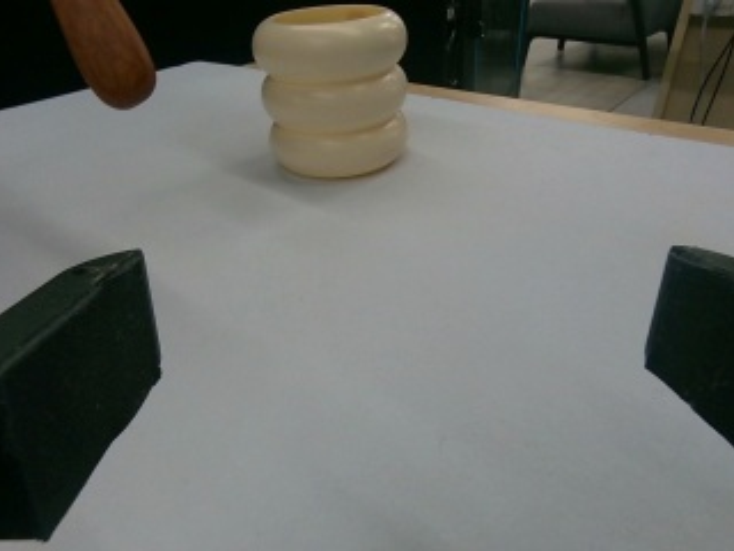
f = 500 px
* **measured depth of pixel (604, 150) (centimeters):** 36.6
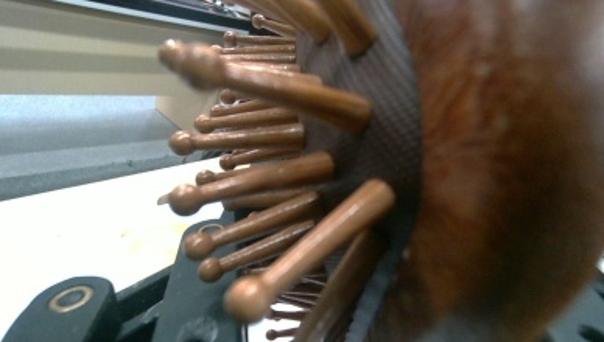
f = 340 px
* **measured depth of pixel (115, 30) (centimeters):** 135.3
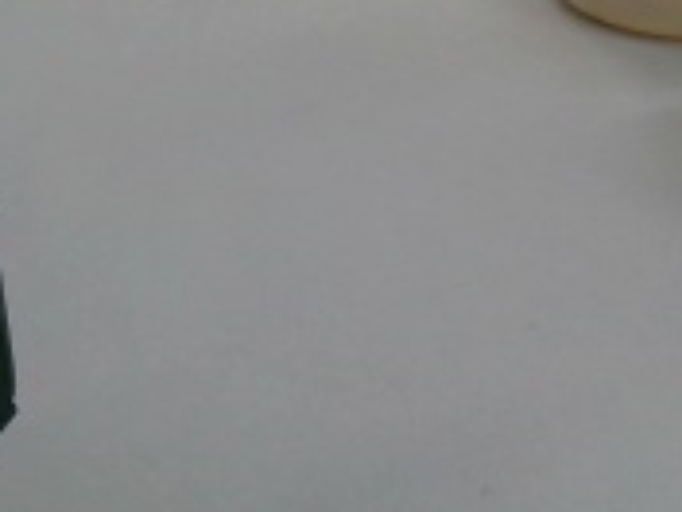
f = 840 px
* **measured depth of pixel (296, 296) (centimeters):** 21.6
